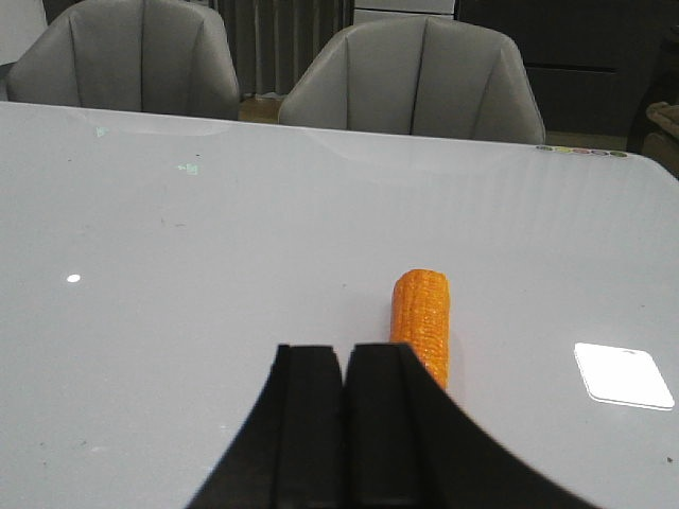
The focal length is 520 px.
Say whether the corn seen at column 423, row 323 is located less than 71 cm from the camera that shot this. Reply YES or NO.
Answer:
YES
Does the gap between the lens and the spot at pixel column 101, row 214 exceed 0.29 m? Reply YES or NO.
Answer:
YES
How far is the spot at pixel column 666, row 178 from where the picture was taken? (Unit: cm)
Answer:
The z-distance from the camera to the spot at pixel column 666, row 178 is 74.2 cm.
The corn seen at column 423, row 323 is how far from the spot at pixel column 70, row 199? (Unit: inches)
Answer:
The corn seen at column 423, row 323 lies at a distance from the spot at pixel column 70, row 199 of about 17.5 in.
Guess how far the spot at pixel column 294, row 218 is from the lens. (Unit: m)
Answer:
Measured from the camera, the spot at pixel column 294, row 218 is 0.578 m away.
